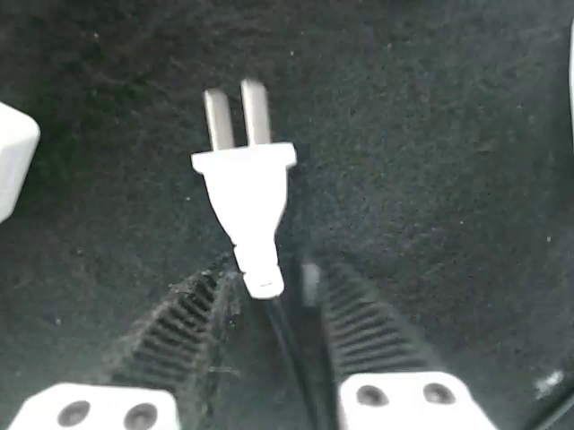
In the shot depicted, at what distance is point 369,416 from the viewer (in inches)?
2.75

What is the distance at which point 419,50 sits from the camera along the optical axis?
10.2 centimetres

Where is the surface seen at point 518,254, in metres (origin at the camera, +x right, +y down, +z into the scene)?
(0.071, 0.013, 0.123)

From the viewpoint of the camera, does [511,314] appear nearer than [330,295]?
No

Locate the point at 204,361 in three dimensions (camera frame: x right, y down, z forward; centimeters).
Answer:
(-1.6, 3.1, 8.4)

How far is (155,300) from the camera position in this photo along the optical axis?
117mm

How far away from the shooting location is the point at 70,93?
0.320 feet

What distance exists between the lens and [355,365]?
82 mm

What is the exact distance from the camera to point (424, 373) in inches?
3.03

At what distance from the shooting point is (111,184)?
0.345 feet

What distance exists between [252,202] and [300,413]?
0.078m

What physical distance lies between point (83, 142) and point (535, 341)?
149 mm

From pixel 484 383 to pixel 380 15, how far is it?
0.121m

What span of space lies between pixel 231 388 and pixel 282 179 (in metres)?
0.071

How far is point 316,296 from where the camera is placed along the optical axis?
0.114 m

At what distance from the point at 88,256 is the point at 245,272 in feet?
0.141

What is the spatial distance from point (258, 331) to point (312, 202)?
41 millimetres

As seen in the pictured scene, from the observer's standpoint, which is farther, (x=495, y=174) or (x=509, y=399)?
(x=509, y=399)

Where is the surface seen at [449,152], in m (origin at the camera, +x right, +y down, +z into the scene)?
(0.045, -0.015, 0.111)

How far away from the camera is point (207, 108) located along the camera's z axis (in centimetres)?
10.1

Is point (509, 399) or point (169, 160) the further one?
point (509, 399)
